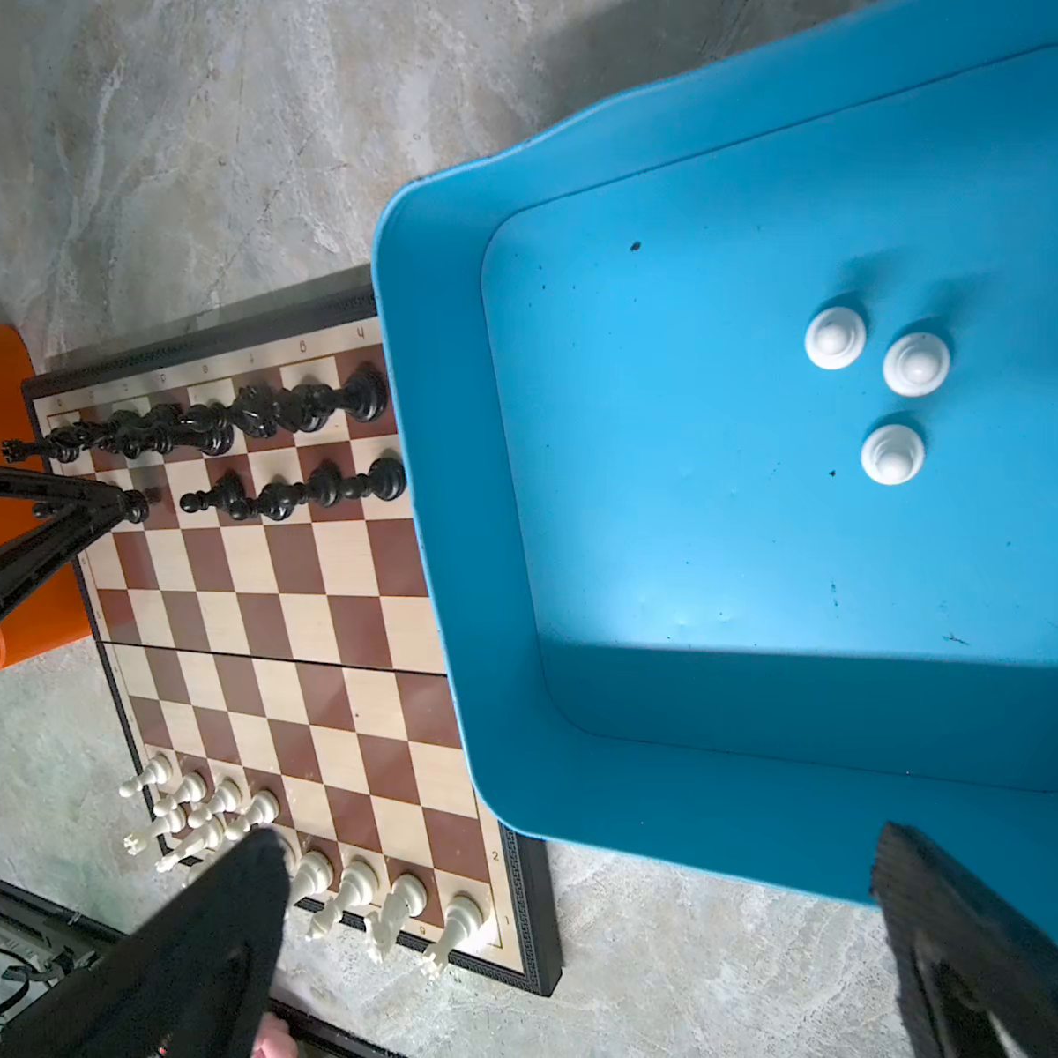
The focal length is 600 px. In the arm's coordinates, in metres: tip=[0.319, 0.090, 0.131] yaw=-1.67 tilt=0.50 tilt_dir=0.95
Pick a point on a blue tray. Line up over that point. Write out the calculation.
Blue tray: at (774, 651)
Going straight down, the gripper lands at: (723, 602)
Offset right in the image ≈ 0.018 m
Offset up in the image ≈ -0.014 m
Image right, in the arm's axes = (cos(yaw), sin(yaw)) = (cos(-1.67), sin(-1.67)) = (-0.099, -0.995)
Image up, in the arm's axes = (-sin(yaw), cos(yaw)) = (0.995, -0.099)
Move = offset right × image right + offset up × image up = 0.018 × (-0.099, -0.995) + (-0.014) × (0.995, -0.099) = (-0.016, -0.017) m
Target = tip + move = (0.319, 0.090) + (-0.016, -0.017) = (0.303, 0.073) m
Length of the move = √((-0.016)² + (-0.017)²) = 0.023 m
Lined up already (within 0.02 m)? 0.023 ≥ 0.02, so no
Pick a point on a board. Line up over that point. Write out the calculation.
Board: at (268, 637)
Going straight down, the gripper lands at: (723, 602)
Offset right in the image ≈ -0.212 m
Offset up in the image ≈ -0.046 m
Image right, in the arm's axes = (cos(yaw), sin(yaw)) = (cos(-1.67), sin(-1.67)) = (-0.099, -0.995)
Image up, in the arm's axes = (-sin(yaw), cos(yaw)) = (0.995, -0.099)
Move = offset right × image right + offset up × image up = -0.212 × (-0.099, -0.995) + (-0.046) × (0.995, -0.099) = (-0.025, 0.215) m
Target = tip + move = (0.319, 0.090) + (-0.025, 0.215) = (0.294, 0.305) m
Length of the move = √((-0.025)² + 0.215²) = 0.216 m
Lined up already (within 0.02 m)? 0.216 ≥ 0.02, so no
